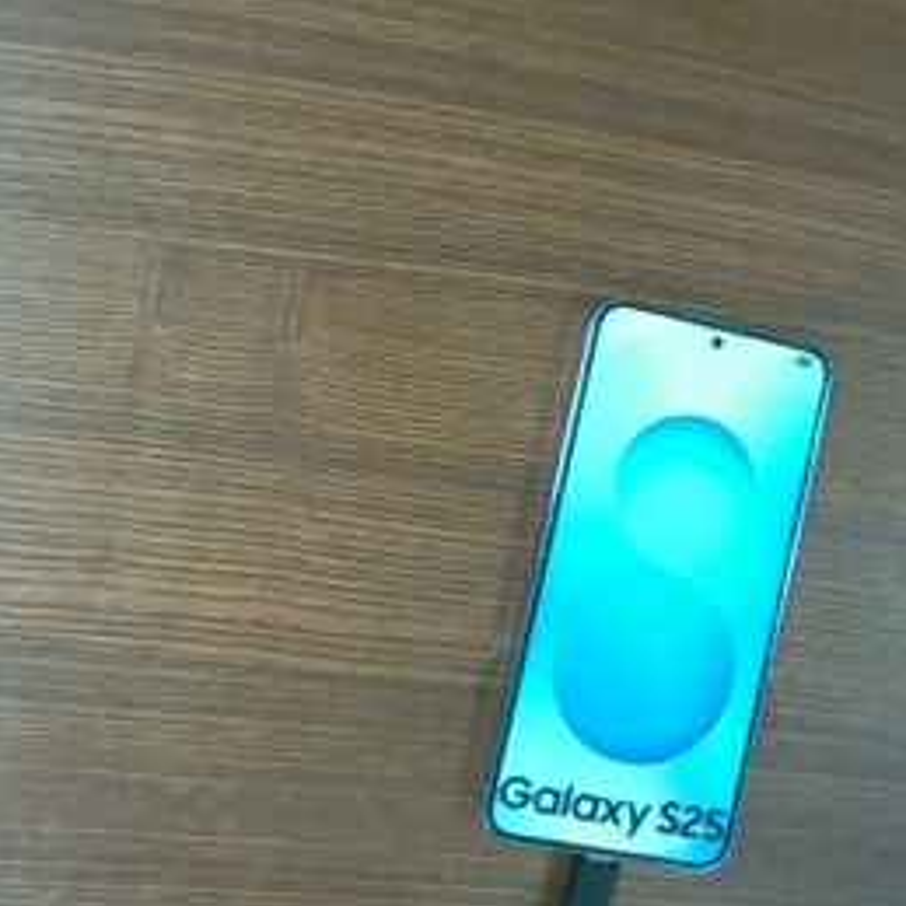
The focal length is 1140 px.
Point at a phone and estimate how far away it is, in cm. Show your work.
Pixel: (690, 446)
Endpoints: (601, 854), (717, 328)
Size in pixels = √((717 − 601)² + (854 − 328)²) = 539 px
Physical size ≈ 14.5 cm
Depth = focal length × physical size / size in pixels = 1140 × 14.5 / 539 = 30.7 cm
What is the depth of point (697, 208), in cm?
32.1
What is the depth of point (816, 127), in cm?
32.8
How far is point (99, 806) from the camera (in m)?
0.287
